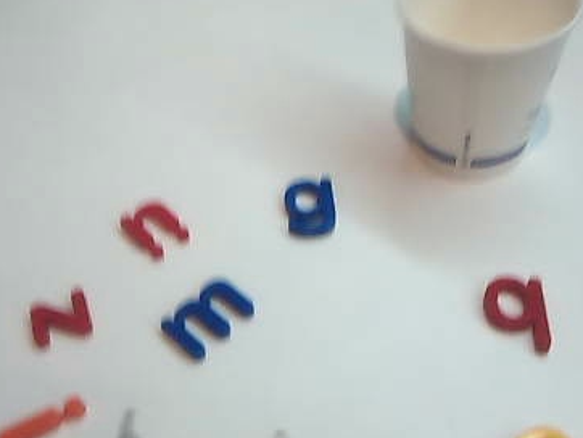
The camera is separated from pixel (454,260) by 313mm.
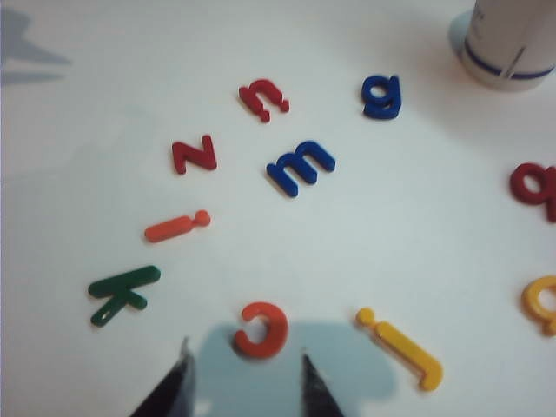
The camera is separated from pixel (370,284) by 185mm.
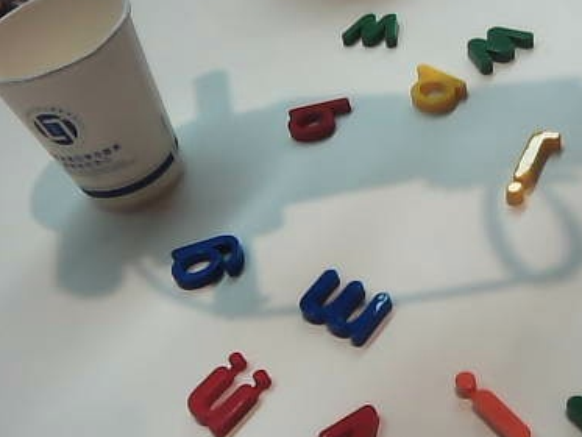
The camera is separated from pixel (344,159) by 340mm.
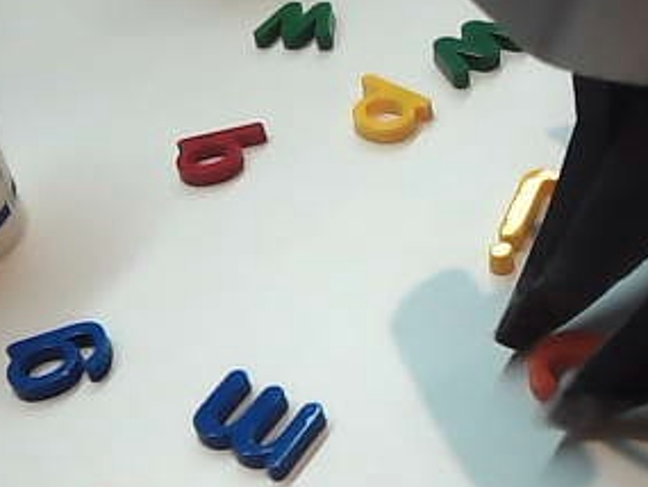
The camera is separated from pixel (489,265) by 302mm.
